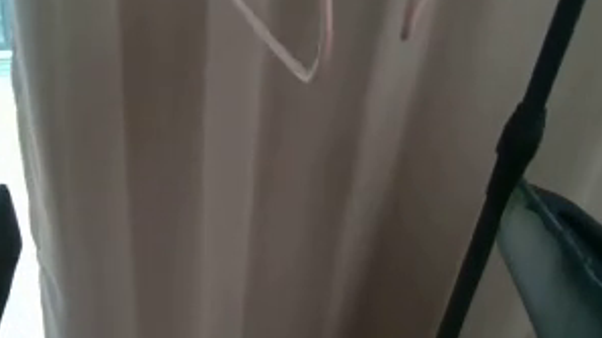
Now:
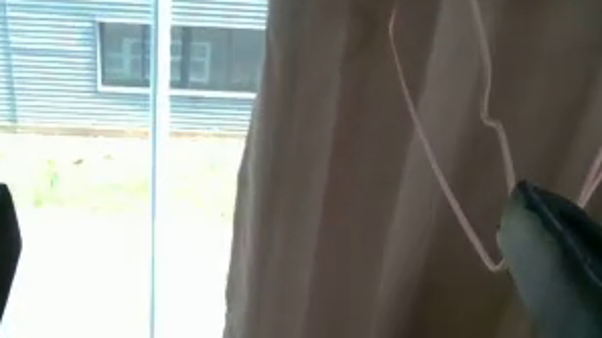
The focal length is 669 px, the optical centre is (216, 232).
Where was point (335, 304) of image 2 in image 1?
[161, 222]
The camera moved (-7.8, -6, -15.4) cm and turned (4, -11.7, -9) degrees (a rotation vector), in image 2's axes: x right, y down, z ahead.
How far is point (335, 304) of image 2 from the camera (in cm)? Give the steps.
Match in image 1: (161, 222)
Lens distortion: small
Without the rotation = (161, 222) rotated by (-4, 11.7, 9) degrees = (296, 271)
Disparity in x = 296 - 335 = -39 px
Pixels from centre = 296 - 216 = 80 px
Depth = (focal length × move right - pixels from centre × move ahead) / disparity = (669 × (-7.8) - 80 × (-15.4)) / (-39) = (-5218.2 - (-1232)) / (-39) = -3986.2 / (-39) = 102.2 cm
